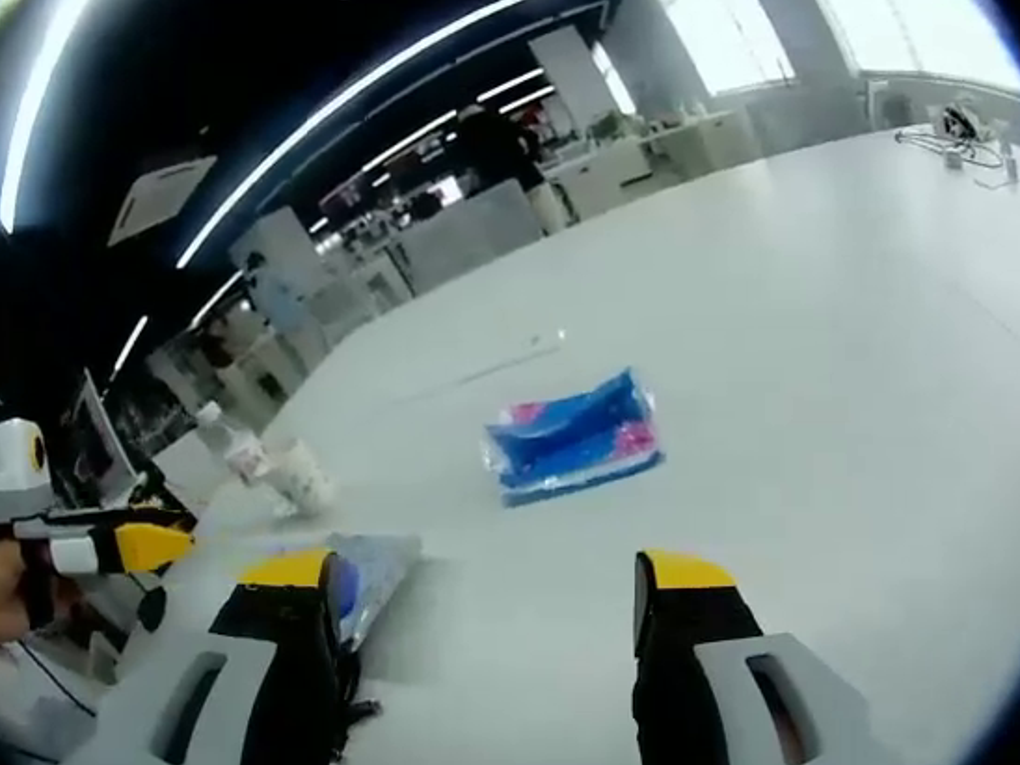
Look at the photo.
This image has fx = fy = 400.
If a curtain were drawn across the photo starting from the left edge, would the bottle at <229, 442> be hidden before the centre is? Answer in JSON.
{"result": "yes"}

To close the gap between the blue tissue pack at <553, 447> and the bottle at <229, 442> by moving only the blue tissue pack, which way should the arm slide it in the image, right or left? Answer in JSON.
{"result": "left"}

